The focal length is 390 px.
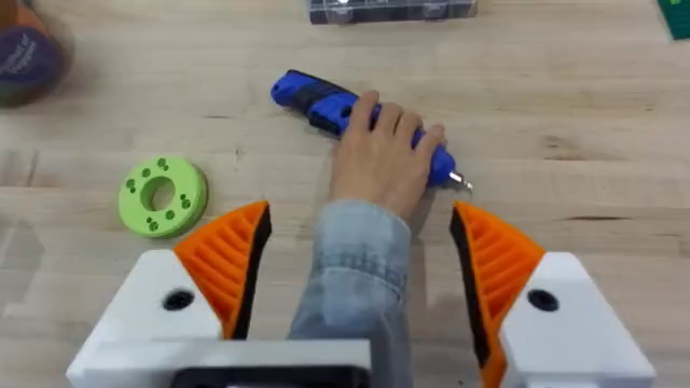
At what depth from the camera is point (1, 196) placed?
16.90 inches

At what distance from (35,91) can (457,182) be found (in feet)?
1.522

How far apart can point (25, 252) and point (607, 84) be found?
0.643m

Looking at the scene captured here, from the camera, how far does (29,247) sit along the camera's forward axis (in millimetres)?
425

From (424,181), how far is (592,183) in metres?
0.198

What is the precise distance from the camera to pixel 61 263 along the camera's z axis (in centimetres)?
42.3

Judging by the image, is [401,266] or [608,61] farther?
[608,61]

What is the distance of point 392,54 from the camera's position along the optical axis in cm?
42.0

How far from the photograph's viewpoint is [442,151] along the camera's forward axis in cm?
37.1

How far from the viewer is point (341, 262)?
26.0 cm

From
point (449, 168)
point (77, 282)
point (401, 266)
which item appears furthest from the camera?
point (77, 282)

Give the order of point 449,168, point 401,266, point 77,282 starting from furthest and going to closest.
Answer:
point 77,282 → point 449,168 → point 401,266

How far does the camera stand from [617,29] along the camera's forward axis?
0.412 meters

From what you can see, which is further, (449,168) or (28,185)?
(28,185)

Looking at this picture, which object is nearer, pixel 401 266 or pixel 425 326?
pixel 401 266

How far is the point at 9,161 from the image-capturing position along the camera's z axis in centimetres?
43.1

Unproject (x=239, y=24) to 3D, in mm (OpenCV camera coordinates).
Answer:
(-119, -179, 429)

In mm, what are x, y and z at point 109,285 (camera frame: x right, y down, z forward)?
(-256, 103, 420)

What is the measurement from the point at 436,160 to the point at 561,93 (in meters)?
0.164

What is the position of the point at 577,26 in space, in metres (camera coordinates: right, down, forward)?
(0.239, -0.171, 0.414)

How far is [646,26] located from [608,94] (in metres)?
0.082

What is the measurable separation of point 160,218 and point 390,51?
29.3cm

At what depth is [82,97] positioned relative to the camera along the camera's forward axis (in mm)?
432
